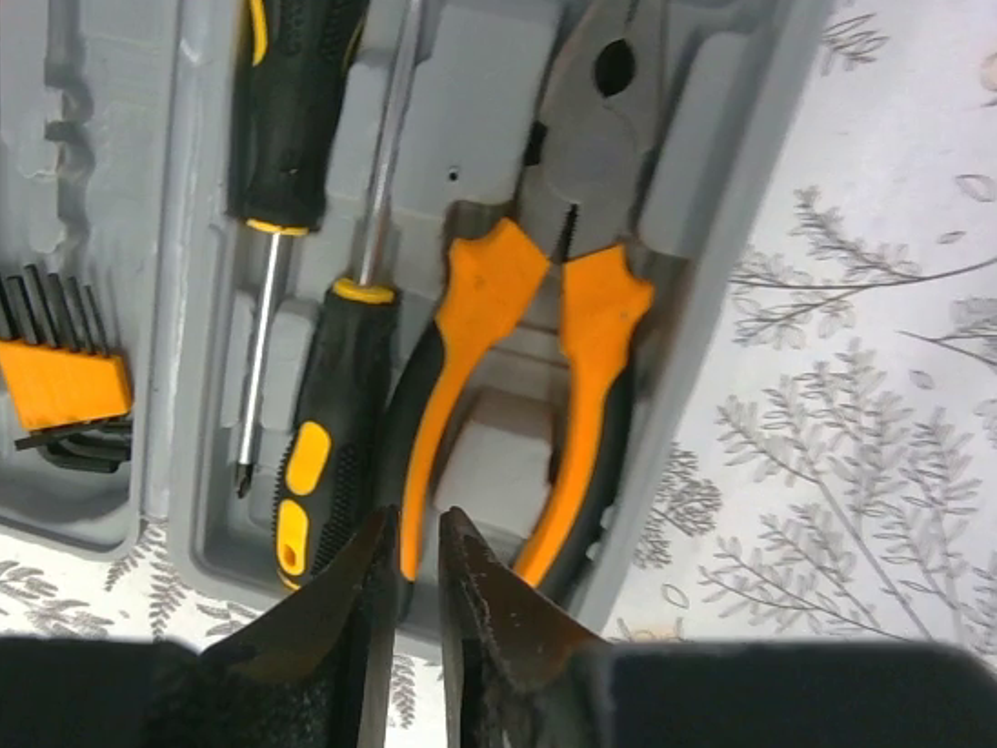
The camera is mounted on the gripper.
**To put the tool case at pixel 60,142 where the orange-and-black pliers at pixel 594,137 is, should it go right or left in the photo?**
right

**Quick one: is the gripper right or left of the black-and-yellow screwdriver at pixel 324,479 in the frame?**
right

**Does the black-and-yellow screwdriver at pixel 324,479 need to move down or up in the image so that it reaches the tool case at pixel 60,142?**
up

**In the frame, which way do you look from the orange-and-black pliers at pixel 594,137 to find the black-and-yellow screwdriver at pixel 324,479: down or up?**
down

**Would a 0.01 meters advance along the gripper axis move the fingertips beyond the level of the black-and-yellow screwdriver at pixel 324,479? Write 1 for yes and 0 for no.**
0

